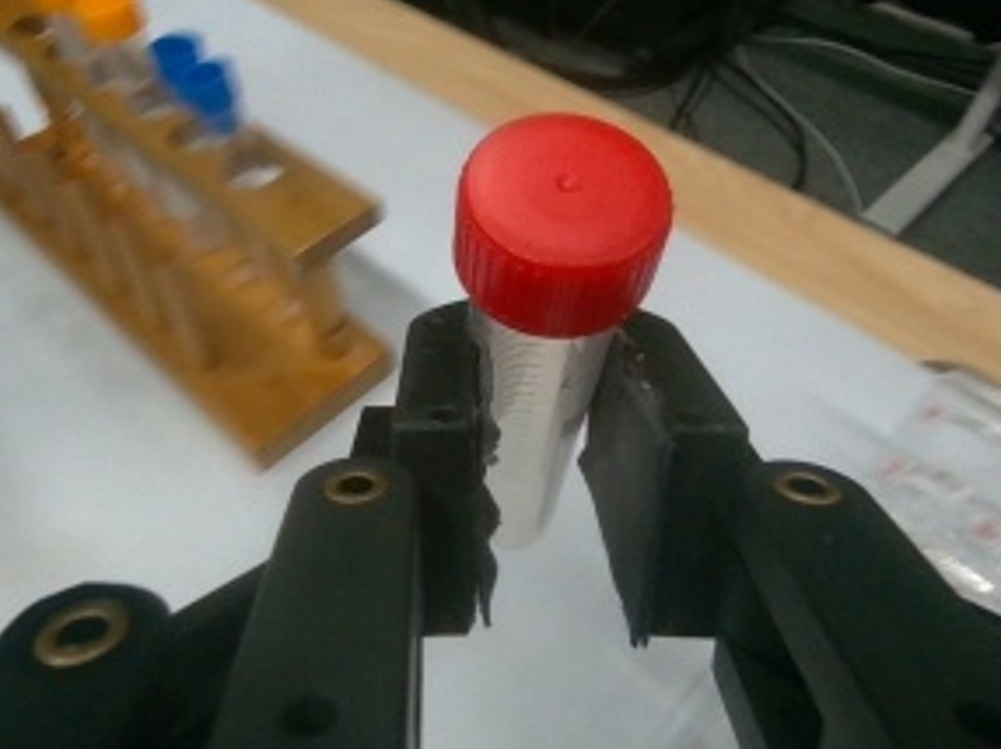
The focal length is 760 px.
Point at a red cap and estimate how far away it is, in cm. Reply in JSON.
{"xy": [561, 194], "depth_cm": 6.5}
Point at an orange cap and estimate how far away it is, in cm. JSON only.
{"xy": [110, 12], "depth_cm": 25.2}
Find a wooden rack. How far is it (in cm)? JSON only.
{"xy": [229, 302], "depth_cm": 31.3}
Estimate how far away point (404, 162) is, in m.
0.404
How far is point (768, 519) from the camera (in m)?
0.065
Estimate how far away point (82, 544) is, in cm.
25.7
